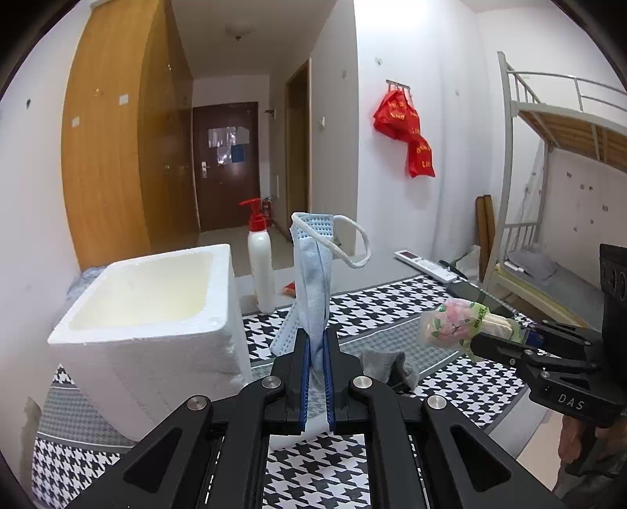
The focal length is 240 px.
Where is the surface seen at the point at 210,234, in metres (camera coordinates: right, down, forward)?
(-1.611, -0.576, 3.422)

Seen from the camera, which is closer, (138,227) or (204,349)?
(204,349)

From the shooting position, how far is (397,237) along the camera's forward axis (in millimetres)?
1653

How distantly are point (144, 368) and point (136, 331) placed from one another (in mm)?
31

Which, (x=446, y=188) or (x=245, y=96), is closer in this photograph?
(x=446, y=188)

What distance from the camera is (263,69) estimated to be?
2.608m

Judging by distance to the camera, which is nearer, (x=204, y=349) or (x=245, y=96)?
(x=204, y=349)

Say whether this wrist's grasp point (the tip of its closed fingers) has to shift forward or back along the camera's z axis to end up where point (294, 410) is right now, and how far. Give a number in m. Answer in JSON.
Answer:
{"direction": "back", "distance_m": 0.061}

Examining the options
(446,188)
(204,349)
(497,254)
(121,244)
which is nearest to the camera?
(204,349)

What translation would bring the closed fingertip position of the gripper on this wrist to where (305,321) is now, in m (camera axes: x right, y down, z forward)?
(-0.005, -0.011, -0.014)

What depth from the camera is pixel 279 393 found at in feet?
0.245

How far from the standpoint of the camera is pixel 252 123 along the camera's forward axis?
3.155m

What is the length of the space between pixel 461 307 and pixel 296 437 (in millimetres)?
209

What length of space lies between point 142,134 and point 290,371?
1.558 metres

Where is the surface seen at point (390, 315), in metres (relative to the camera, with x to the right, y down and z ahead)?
(0.136, 0.078, 0.418)

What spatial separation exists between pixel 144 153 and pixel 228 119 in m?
2.578

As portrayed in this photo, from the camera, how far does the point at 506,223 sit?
1116 millimetres

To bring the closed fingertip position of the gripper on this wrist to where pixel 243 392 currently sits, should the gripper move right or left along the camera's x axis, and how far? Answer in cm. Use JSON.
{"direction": "left", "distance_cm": 2.4}

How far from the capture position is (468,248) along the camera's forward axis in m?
2.047

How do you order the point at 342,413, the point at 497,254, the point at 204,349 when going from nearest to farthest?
the point at 342,413 → the point at 204,349 → the point at 497,254

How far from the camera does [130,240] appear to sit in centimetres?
110.3

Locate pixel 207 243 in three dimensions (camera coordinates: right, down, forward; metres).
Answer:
(-1.491, -0.394, 3.075)

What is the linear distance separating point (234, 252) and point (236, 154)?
1.702 m

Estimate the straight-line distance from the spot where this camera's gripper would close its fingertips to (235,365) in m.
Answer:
0.077

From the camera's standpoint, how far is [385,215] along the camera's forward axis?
1.536 meters

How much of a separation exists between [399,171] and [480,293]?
1.236 m

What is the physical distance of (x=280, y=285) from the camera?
519mm
